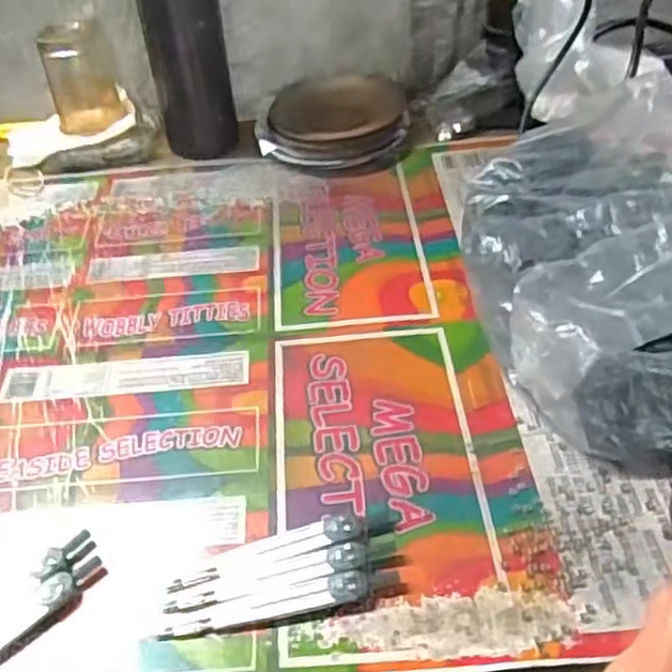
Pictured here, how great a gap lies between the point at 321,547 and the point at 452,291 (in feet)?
0.723

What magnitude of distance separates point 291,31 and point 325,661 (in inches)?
22.35

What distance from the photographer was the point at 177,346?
477mm

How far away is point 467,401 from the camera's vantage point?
0.428 metres

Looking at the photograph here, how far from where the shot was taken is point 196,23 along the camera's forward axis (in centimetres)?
59.9

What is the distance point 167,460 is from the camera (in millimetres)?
407

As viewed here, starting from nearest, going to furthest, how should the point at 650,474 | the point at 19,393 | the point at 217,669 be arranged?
1. the point at 217,669
2. the point at 650,474
3. the point at 19,393

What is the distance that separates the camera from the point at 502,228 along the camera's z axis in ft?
1.615

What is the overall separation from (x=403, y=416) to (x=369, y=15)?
1.432 ft

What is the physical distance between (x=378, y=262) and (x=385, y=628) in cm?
27.9

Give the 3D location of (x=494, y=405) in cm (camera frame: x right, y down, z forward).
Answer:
(9.2, 4.0, 42.6)

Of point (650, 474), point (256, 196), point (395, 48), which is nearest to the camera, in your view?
point (650, 474)

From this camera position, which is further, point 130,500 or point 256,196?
point 256,196

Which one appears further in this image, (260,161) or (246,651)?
(260,161)

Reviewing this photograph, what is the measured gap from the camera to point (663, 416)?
14.63 inches

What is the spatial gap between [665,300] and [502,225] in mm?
115

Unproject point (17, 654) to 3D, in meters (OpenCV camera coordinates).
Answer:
(-0.147, 0.146, 0.325)

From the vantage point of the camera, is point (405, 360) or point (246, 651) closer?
point (246, 651)

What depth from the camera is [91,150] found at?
0.652 m

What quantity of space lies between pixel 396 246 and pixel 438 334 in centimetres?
10.0

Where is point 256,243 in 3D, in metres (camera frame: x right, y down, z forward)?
(-0.061, -0.070, 0.560)

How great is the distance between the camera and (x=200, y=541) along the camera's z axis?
14.25 inches

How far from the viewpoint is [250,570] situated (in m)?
0.343
